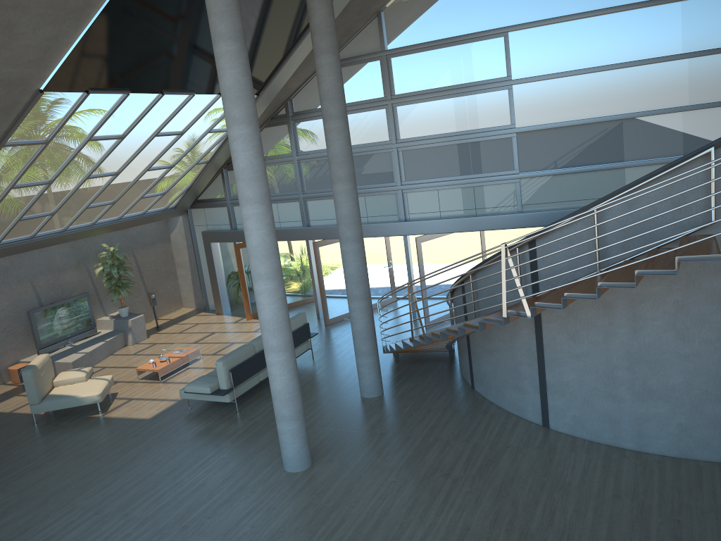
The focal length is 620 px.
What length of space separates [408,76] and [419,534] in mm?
9095

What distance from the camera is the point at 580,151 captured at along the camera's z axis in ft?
38.6

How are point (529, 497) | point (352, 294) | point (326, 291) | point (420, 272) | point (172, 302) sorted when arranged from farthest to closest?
point (172, 302), point (326, 291), point (420, 272), point (352, 294), point (529, 497)

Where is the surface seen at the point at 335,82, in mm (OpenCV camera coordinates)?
(-364, -2732, 9091)

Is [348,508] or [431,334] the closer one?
[348,508]

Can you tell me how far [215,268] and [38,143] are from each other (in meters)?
7.34

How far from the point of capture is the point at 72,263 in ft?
48.8

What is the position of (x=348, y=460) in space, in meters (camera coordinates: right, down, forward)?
(-0.15, 2.48, 8.15)

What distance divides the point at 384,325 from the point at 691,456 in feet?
24.8

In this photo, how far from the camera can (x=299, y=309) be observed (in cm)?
1624

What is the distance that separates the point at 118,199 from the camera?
13439 millimetres

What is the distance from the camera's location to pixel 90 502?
26.1ft

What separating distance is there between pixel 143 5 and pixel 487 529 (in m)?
7.42

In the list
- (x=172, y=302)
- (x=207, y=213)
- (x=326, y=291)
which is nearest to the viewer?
(x=326, y=291)

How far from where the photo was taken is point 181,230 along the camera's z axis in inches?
686

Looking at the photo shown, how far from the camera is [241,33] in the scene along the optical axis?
23.2 ft

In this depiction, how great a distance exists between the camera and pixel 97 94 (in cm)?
921

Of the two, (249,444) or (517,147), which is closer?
(249,444)

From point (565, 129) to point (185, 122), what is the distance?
721 cm

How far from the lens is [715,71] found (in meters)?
10.9

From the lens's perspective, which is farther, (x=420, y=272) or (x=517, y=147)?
(x=420, y=272)

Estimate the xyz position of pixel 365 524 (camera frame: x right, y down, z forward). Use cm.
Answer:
(6, 274, 674)

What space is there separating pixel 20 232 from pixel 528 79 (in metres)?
10.2
